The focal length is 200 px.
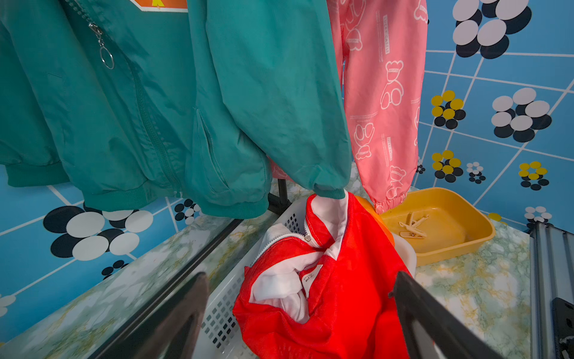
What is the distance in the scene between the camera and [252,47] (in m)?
0.212

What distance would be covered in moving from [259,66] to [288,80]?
3.5 centimetres

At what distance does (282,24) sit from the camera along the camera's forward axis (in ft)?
0.699

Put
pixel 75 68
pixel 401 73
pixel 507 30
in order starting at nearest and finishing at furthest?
pixel 75 68 < pixel 401 73 < pixel 507 30

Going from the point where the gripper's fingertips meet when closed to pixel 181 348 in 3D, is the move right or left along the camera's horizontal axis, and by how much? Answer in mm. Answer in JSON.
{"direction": "left", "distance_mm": 45}

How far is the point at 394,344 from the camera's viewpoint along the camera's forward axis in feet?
0.874

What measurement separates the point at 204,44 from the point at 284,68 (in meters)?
0.095

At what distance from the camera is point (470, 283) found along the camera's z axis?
16.48 inches

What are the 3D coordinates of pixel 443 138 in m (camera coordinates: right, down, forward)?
(0.440, -0.086, 0.605)

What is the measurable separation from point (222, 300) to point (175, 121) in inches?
11.36

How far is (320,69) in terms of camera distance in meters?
0.239

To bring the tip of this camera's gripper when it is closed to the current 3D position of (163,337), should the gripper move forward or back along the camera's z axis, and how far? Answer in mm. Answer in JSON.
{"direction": "back", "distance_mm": 28}

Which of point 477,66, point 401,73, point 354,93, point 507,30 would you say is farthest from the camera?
point 477,66

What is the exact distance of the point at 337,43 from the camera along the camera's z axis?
0.956 feet

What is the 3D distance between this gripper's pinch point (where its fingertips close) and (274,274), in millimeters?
228

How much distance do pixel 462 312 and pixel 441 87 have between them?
1.660 ft

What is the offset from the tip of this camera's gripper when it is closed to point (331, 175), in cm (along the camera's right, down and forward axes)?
(5.1, -4.2, 19.5)

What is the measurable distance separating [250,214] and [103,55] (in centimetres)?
27.0

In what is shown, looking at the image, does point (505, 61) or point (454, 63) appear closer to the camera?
point (505, 61)

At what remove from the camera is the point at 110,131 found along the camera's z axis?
24.6 cm

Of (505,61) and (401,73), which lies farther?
(505,61)

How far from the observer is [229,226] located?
1.793 feet

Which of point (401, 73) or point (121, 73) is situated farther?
point (401, 73)

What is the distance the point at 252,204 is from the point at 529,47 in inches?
25.38

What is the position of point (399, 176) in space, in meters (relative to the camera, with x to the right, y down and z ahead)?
(0.184, 0.014, 0.359)

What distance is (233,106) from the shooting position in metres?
0.238

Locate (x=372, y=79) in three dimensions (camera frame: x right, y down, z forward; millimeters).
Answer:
(114, -126, 303)
